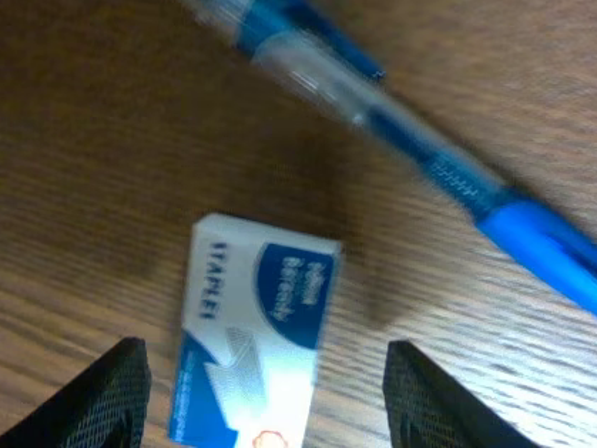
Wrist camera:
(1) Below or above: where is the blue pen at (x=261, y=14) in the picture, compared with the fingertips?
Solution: above
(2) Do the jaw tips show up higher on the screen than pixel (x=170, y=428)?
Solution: yes
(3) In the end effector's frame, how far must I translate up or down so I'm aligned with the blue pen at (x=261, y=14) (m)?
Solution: 0.06 m up
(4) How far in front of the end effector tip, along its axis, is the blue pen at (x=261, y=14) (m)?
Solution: approx. 0.03 m
